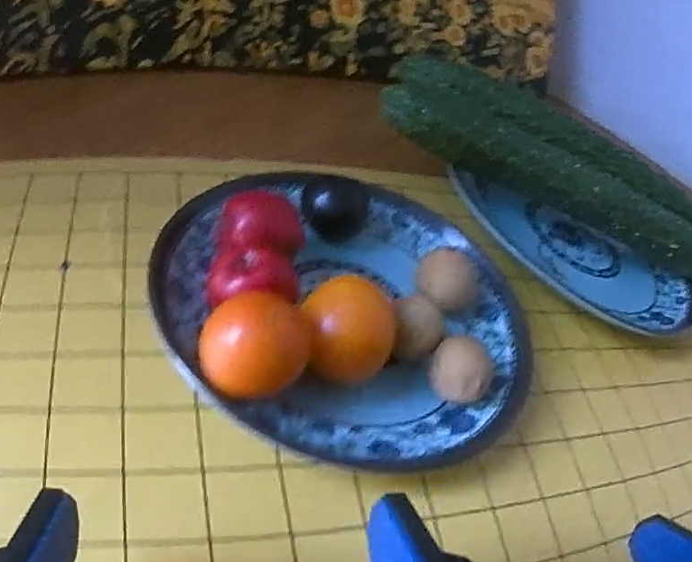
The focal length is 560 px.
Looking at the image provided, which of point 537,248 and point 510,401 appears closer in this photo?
point 510,401

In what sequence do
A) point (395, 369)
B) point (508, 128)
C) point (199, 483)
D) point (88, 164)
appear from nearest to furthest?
point (199, 483)
point (395, 369)
point (88, 164)
point (508, 128)

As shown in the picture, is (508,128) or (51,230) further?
(508,128)

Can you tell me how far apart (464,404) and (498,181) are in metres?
0.14

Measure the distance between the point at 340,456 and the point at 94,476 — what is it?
2.82 inches

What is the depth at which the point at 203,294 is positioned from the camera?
0.20m

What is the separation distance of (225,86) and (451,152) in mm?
166

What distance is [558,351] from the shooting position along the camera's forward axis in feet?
0.79

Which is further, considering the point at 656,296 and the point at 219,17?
the point at 219,17

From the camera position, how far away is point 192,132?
0.972 feet

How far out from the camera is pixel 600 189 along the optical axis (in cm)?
27.4

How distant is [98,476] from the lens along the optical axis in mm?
139

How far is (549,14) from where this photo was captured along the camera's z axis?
1.501ft

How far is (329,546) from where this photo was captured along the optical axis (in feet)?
0.48

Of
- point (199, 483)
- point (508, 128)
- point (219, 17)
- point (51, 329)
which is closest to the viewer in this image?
point (199, 483)

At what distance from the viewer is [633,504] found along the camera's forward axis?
18.9 cm

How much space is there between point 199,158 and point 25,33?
0.17 m

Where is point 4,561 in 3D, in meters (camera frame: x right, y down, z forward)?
(-0.056, 0.047, 0.070)

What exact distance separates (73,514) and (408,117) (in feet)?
0.78

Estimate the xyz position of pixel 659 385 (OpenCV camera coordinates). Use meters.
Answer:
(0.165, 0.046, 0.248)

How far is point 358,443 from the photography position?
164mm

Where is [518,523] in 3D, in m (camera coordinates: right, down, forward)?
(0.062, 0.078, 0.169)

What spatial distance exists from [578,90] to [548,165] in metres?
0.35
